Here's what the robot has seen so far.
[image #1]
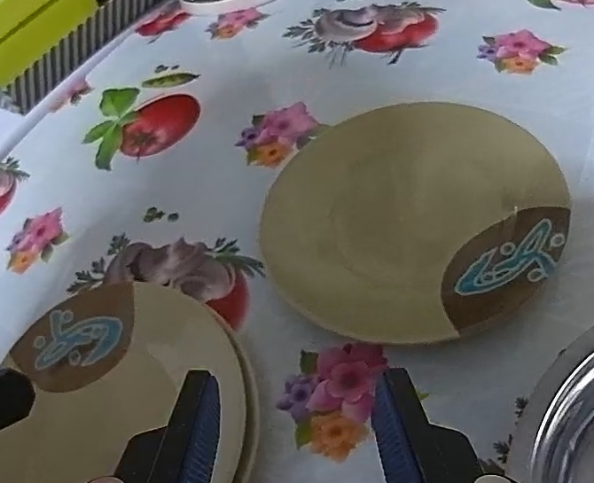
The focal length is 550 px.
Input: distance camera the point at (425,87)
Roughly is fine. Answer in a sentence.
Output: From the look of it, the point at (425,87) is 33 centimeters from the camera.
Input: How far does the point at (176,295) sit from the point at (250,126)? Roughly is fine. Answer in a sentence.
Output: Taking depth into account, the point at (250,126) and the point at (176,295) are 14 centimeters apart.
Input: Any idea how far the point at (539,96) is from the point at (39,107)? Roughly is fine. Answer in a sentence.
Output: The distance separating the point at (539,96) and the point at (39,107) is roughly 43 centimeters.
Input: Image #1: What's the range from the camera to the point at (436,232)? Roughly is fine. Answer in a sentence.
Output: The estimated depth of the point at (436,232) from the camera is 25 centimeters.
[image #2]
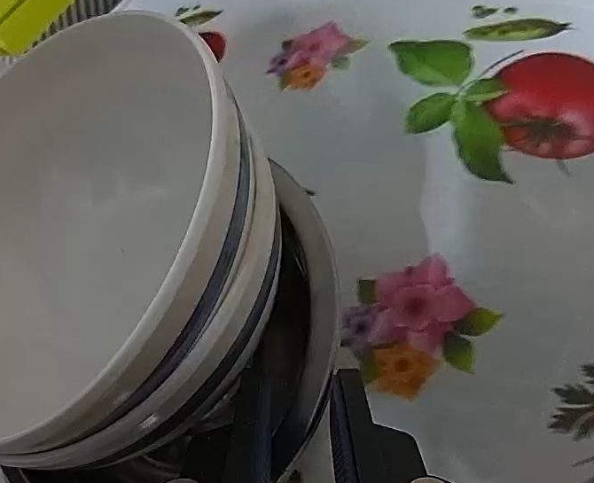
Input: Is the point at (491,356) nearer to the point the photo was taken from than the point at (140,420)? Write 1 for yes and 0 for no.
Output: 0
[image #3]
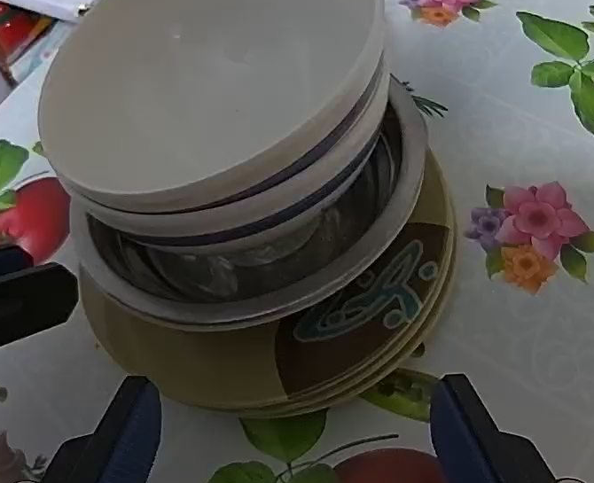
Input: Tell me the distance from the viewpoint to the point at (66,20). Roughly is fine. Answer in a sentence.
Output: The z-distance from the camera to the point at (66,20) is 43 centimeters.
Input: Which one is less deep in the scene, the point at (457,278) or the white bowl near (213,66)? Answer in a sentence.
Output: Of the point at (457,278) and the white bowl near (213,66), the camera is closer to the white bowl near (213,66).
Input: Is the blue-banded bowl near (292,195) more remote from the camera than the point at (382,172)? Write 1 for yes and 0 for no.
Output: 0
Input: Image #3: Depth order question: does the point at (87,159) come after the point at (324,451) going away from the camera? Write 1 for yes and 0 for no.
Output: 0
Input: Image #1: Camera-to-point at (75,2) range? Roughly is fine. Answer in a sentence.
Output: The point at (75,2) sits 50 centimeters from the camera.
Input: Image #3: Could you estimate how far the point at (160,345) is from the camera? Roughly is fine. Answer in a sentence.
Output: The distance between the lens and the point at (160,345) is 18 centimeters.
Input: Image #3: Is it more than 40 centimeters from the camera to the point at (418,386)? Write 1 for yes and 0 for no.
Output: 0
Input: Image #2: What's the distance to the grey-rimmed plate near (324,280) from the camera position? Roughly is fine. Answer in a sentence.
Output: Looking through the camera, the grey-rimmed plate near (324,280) is about 13 centimeters away.
